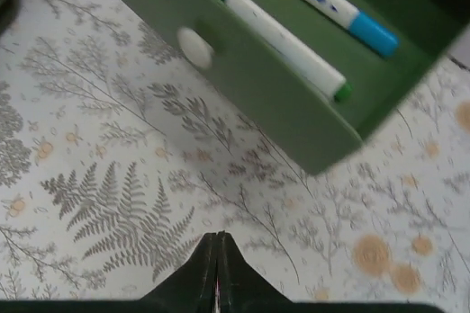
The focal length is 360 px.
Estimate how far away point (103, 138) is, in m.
0.345
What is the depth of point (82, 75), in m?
0.358
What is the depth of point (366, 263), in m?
0.344
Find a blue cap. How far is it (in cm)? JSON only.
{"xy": [363, 27], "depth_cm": 21.2}
